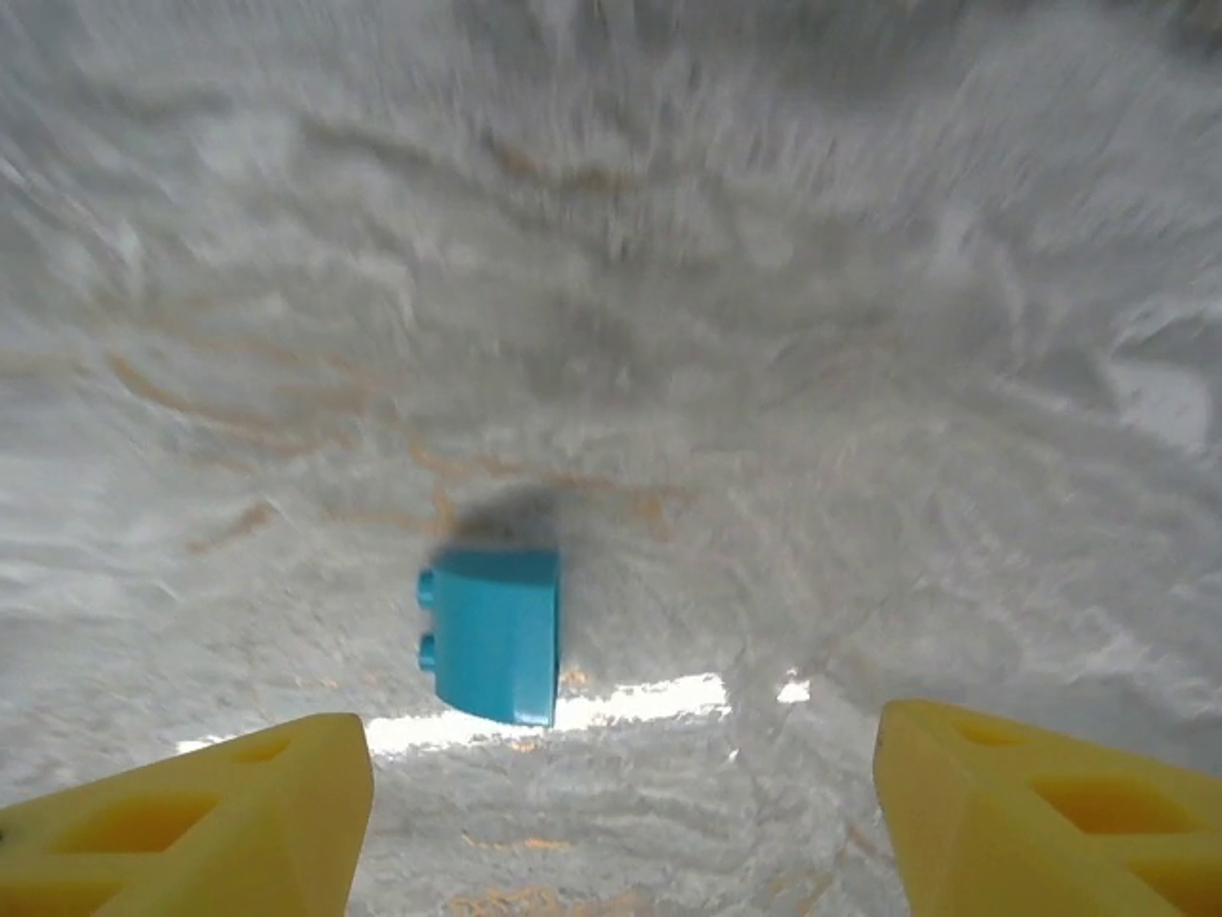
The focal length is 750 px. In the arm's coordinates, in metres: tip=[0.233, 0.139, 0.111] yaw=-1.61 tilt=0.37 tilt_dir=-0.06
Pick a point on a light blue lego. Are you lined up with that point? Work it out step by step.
Light blue lego: pixel (493, 635)
Going straight down, the gripper lands at: (617, 573)
Error right in the picture ~ -0.027 m
Error up in the picture ~ -0.006 m
Picture right, in the arm's axes = (cos(yaw), sin(yaw)) = (cos(-1.61), sin(-1.61)) = (-0.039, -0.999)
Picture up, in the arm's axes = (-sin(yaw), cos(yaw)) = (0.999, -0.039)
Move = error right * picture right + error up * picture up = -0.027 * (-0.039, -0.999) + (-0.006) * (0.999, -0.039) = (-0.005, 0.027) m
Target = tip + move = (0.233, 0.139) + (-0.005, 0.027) = (0.228, 0.166) m
Length of the move = sqrt((-0.005)**2 + 0.027**2) = 0.027 m
Lined up (within 0.02 m)? 0.027 >= 0.02, so no
